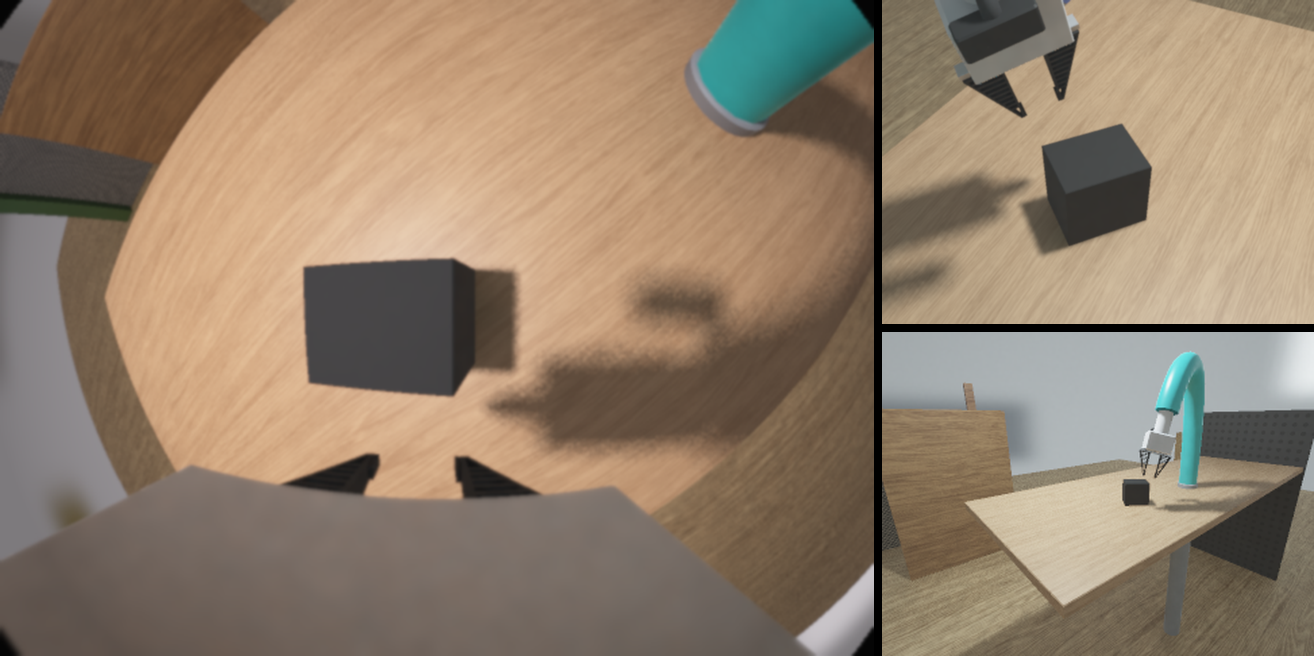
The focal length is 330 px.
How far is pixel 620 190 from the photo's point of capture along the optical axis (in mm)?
204

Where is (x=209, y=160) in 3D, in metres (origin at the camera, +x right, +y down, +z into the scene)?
(-0.278, -0.204, 0.298)

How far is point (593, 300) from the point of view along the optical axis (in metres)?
0.219

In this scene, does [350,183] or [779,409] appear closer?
[350,183]

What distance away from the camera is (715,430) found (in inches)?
7.86

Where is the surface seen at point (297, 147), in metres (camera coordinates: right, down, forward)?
(-0.135, -0.175, 0.265)

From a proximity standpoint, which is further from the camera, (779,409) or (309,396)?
(779,409)

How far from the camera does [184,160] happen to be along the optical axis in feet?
1.020

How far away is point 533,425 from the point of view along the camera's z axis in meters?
0.240

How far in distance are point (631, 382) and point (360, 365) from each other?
0.641 ft

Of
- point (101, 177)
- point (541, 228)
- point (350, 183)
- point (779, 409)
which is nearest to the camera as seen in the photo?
point (541, 228)

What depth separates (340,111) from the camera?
0.822 feet

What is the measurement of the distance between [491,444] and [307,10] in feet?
1.734

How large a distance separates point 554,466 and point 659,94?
0.326m

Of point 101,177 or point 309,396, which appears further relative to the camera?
point 101,177

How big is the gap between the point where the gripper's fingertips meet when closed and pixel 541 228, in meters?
0.178

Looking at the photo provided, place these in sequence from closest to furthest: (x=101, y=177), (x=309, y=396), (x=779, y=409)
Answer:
(x=309, y=396) → (x=779, y=409) → (x=101, y=177)

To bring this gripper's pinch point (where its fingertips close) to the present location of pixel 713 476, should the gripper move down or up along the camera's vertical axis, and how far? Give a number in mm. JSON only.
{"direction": "down", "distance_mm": 553}

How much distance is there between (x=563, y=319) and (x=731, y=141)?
9.10 inches

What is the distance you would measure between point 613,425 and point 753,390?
0.466ft

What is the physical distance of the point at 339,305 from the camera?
17.5 cm

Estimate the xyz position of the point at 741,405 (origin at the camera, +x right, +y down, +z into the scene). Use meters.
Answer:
(0.262, 0.066, 0.191)

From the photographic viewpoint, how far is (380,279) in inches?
6.60

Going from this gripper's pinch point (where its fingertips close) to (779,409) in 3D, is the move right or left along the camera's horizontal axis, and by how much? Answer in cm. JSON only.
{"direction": "right", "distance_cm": 145.6}

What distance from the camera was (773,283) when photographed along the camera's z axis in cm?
17.3

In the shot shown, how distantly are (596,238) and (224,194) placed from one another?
1.223 ft

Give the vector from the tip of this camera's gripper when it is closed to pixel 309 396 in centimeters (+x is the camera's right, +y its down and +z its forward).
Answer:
(-11.0, 0.4, 14.6)
